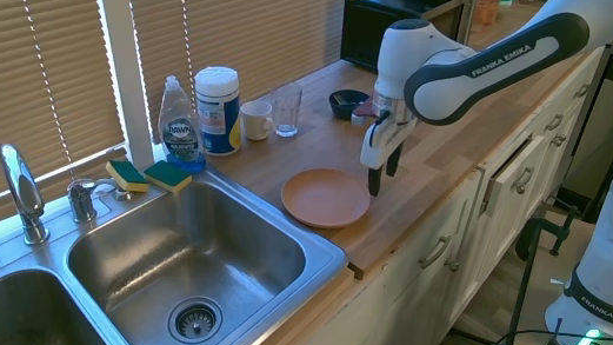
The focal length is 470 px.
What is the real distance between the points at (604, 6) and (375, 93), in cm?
36.3
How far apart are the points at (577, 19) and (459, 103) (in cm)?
18.1
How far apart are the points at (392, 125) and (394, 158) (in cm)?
15.3
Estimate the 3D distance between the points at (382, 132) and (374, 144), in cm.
2.6
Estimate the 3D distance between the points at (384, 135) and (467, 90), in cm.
18.4
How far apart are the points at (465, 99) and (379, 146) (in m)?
0.185
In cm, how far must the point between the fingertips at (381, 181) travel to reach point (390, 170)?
4.1
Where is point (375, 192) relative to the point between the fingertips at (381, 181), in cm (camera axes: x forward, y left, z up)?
-4.1, 2.3, -1.6
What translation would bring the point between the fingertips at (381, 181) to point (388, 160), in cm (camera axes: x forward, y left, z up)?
1.6, -1.9, 4.3
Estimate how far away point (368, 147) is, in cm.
85.7
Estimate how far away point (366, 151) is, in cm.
86.2
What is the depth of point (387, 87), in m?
0.850
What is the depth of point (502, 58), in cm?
66.5
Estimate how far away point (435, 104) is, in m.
0.720
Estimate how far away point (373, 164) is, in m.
0.863
